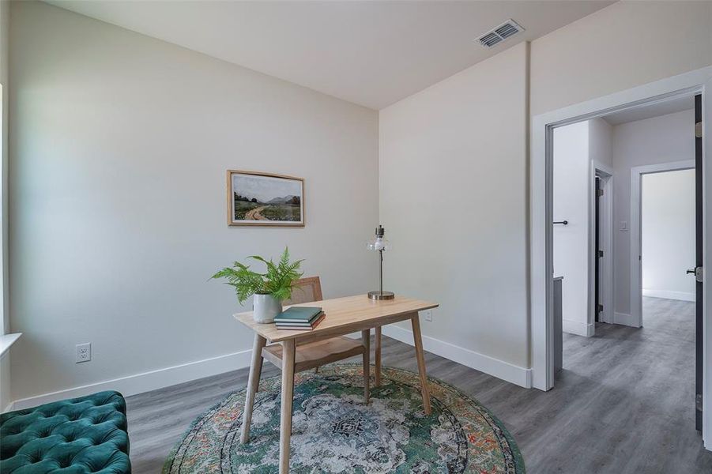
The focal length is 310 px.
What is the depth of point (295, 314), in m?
1.681
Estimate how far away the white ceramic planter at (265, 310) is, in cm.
167.7
